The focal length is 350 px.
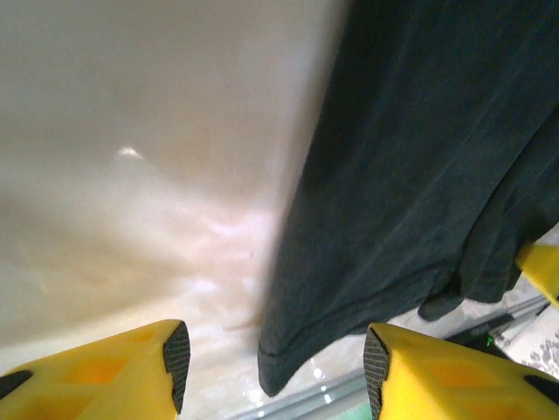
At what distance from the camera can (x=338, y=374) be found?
0.235 meters

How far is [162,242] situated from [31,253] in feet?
0.093

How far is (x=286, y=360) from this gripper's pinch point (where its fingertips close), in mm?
68

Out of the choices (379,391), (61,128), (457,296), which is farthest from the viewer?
(457,296)

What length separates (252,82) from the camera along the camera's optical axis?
0.245ft

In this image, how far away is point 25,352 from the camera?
9.0 centimetres

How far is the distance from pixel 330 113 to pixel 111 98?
0.166 feet

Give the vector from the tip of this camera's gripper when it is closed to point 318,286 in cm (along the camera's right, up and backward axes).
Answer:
(1.7, 0.5, -4.1)

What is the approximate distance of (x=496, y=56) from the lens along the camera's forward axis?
102mm

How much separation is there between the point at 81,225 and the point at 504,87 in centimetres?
13.3

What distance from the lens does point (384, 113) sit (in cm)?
9.5

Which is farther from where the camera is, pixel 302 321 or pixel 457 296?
pixel 457 296

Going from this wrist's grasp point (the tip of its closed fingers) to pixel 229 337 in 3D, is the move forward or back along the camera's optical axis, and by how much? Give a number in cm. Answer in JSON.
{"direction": "forward", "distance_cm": 4.1}

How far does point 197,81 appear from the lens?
6.9 cm

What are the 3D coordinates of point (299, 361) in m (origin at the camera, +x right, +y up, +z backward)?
(0.012, -0.071, -0.164)

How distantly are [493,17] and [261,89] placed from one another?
2.75 inches

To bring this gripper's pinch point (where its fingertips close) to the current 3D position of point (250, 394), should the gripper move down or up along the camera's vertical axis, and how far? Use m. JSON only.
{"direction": "down", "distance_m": 0.062}

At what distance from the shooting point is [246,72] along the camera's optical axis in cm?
7.3

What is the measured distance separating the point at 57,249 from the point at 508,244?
0.795 ft

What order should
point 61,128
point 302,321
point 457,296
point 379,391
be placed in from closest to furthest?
point 61,128 → point 379,391 → point 302,321 → point 457,296

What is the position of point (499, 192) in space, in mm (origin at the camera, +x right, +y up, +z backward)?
(108, 10, -163)

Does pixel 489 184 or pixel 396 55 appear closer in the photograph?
pixel 396 55

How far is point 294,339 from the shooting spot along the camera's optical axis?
0.495 feet

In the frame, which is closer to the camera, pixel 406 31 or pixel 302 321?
pixel 406 31

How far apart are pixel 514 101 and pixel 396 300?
10.8 cm

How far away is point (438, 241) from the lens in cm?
16.7

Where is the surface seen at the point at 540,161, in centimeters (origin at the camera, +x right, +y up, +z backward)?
(12.4, 2.4, -15.8)
